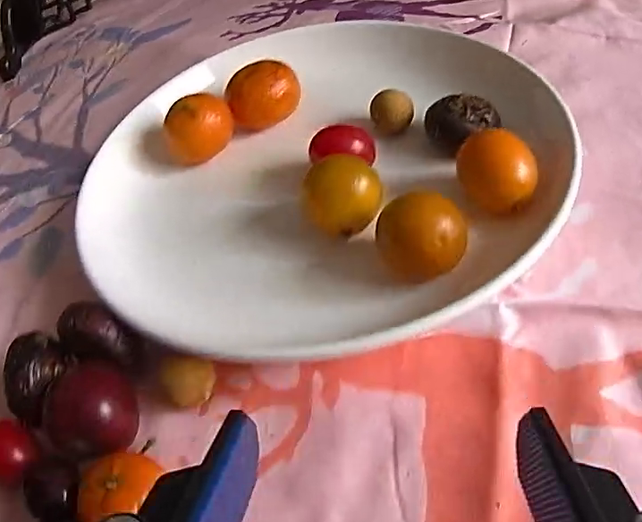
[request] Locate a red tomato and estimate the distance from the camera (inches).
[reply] [341, 143], 10 inches
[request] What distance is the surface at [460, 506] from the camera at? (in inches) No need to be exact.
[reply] 7
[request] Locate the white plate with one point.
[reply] [184, 288]
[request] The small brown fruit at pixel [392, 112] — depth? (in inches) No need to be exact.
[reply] 11
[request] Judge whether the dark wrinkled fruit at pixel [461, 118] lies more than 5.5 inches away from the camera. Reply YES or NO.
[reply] YES.
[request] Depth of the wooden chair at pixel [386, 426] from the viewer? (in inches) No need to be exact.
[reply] No wooden chair in view.
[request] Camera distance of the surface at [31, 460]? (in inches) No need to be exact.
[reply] 8
